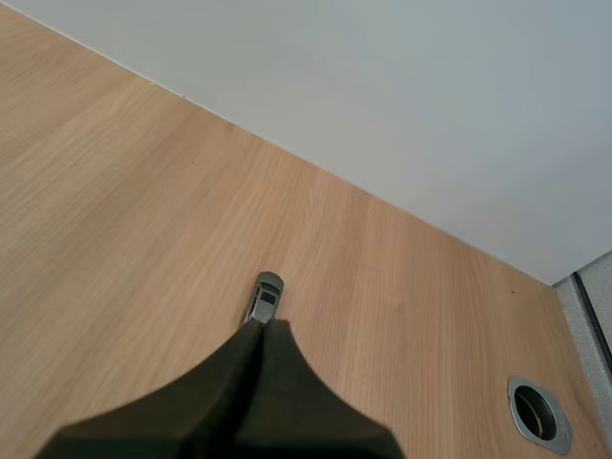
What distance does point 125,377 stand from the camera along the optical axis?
269 millimetres

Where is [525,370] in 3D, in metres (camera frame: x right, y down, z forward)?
(0.261, 0.165, 0.441)

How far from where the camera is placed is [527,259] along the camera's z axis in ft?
1.80

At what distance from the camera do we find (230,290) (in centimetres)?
34.6

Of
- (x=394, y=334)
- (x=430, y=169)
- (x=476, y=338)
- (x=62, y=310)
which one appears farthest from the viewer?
(x=430, y=169)

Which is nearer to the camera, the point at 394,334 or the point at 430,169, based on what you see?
the point at 394,334

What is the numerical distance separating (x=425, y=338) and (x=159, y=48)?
464mm

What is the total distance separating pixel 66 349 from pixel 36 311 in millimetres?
38

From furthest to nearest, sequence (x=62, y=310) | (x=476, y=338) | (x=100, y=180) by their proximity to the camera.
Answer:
(x=476, y=338) → (x=100, y=180) → (x=62, y=310)

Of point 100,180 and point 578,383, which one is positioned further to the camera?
point 578,383

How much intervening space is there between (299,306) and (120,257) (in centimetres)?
16.9

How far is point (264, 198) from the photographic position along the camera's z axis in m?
0.44

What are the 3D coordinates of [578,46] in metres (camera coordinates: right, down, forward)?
(0.258, -0.179, 0.352)

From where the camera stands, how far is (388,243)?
478mm

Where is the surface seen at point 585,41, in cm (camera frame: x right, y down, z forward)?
(26.3, -18.2, 34.8)

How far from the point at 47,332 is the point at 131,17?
1.197 feet

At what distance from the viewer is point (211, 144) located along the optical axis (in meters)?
0.45

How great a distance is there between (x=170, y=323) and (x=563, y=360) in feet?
1.61

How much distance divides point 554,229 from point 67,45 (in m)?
0.68

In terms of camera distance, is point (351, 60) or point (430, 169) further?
point (430, 169)

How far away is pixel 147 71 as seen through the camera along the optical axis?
1.555 feet

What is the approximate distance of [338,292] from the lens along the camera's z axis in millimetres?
397

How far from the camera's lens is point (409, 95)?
1.376 feet
